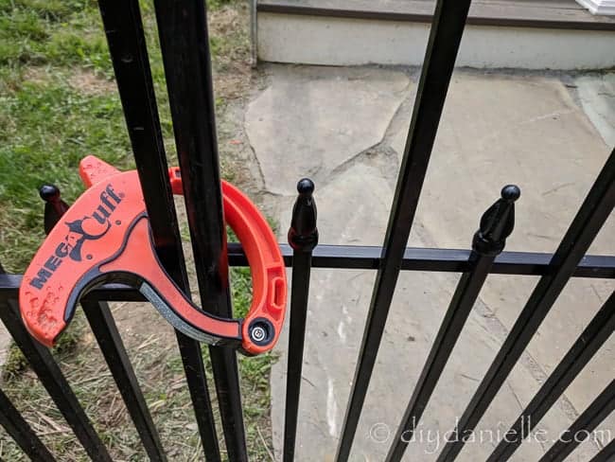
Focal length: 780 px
Among the black finial @ (304,219) and the brand logo on clamp @ (79,236), which one is larger lengthwise? The brand logo on clamp
How far is the orange clamp @ (136,264) located from the stone slab @ (319,119)? 1.644 metres
